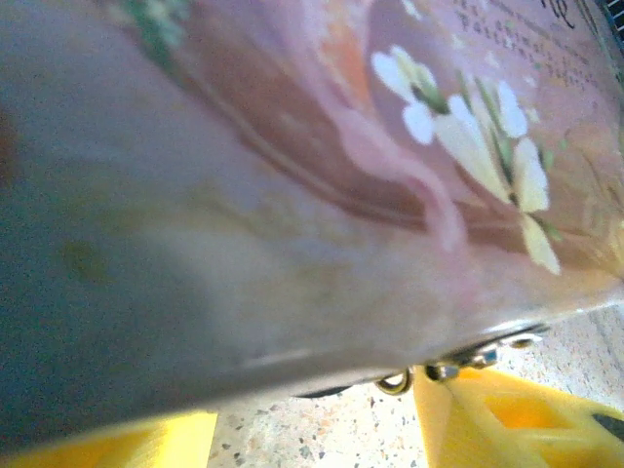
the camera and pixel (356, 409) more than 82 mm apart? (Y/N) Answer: Y
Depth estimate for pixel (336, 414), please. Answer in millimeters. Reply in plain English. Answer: Roughly 123 mm.
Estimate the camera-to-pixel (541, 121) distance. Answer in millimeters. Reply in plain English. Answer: I'd say 66 mm.
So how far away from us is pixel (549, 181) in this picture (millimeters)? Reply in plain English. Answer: 60 mm.
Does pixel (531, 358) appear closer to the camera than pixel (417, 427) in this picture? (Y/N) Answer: N
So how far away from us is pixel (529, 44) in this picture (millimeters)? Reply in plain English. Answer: Maybe 75 mm.
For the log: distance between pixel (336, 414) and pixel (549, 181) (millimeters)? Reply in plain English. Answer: 97 mm
